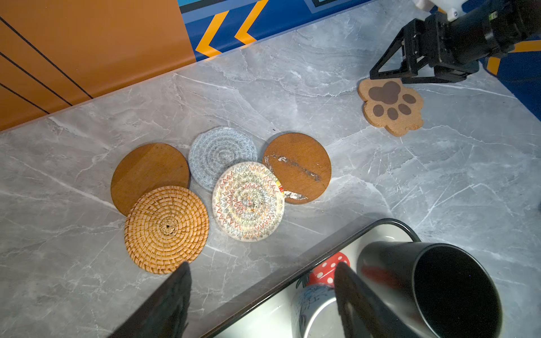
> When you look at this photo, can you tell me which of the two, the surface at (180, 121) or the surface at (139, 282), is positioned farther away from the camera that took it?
The surface at (180, 121).
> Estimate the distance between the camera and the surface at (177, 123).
32.3 cm.
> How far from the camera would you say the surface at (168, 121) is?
32.4 cm.
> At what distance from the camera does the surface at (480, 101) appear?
36.8 cm.
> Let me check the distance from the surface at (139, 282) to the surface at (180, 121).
22.8 cm.
